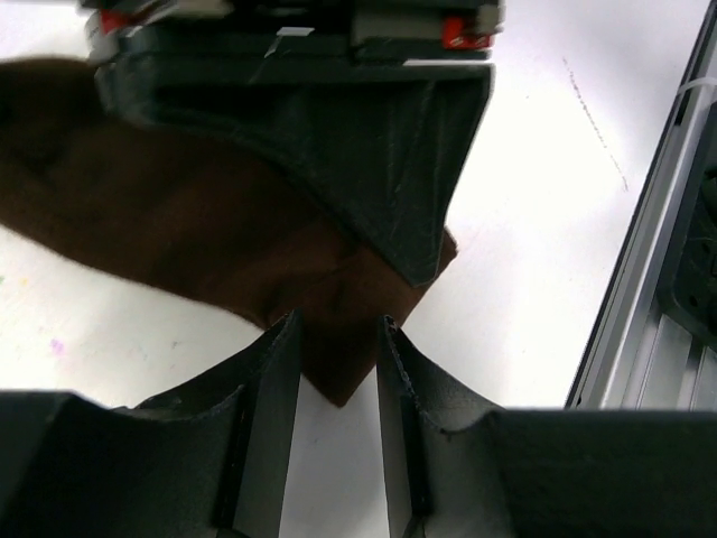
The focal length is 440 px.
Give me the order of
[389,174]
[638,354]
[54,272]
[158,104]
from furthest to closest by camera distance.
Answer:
[638,354] → [54,272] → [389,174] → [158,104]

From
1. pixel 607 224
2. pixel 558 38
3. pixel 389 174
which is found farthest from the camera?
pixel 558 38

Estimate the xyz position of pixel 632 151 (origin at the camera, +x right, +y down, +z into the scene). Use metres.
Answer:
(0.177, -0.077, 0.279)

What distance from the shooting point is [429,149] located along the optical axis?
0.452ft

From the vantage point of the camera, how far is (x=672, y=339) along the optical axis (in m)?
0.232

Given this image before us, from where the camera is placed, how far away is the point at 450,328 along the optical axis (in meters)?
0.198

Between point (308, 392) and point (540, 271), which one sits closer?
point (308, 392)

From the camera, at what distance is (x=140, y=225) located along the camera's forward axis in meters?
0.168

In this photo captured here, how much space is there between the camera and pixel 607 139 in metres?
0.276

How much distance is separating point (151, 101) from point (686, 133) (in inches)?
13.80

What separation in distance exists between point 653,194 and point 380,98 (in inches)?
9.26

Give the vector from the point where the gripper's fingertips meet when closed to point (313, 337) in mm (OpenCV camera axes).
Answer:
(-11, 8, 25)

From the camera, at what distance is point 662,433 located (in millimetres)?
33

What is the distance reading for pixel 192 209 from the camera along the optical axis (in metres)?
0.176

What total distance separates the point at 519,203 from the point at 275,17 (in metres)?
0.177

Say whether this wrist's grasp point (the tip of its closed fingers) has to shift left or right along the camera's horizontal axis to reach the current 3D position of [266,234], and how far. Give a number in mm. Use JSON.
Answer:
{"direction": "left", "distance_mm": 32}

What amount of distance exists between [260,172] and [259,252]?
3.7 centimetres

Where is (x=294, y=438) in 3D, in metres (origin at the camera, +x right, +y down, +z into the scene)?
(-0.023, 0.062, 0.163)

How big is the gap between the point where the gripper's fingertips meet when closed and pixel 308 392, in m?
0.038

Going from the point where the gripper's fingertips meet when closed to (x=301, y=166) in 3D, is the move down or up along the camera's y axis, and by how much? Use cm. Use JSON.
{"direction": "up", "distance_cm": 4.5}

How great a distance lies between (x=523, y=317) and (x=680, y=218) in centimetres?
13.6

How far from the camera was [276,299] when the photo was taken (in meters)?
0.174

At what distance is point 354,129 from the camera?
11.9 cm

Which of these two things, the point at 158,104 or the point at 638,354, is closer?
the point at 158,104

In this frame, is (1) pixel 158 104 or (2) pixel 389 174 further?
(2) pixel 389 174

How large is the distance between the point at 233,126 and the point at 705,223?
0.936 ft

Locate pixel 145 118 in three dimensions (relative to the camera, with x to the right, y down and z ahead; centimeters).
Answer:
(-4.2, -3.0, 8.6)
